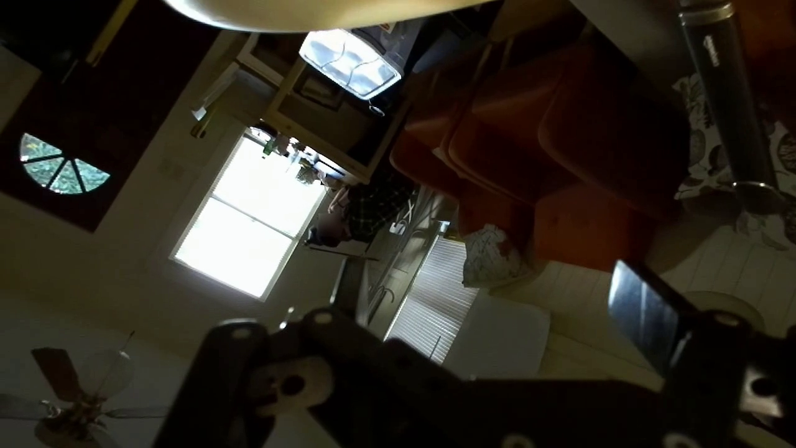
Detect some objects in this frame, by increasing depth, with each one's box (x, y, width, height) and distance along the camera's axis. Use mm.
1. patterned pillow: [673, 74, 123, 184]; 1260 mm
2. orange sofa: [392, 44, 296, 227]; 1542 mm
3. ceiling fan: [0, 348, 169, 100]; 1887 mm
4. white window blind: [386, 237, 92, 126]; 3045 mm
5. window: [20, 133, 90, 62]; 3370 mm
6. dark brown door: [0, 0, 218, 231]; 3442 mm
7. wooden cabinet: [192, 34, 217, 150]; 3829 mm
8. window: [173, 136, 152, 161]; 3901 mm

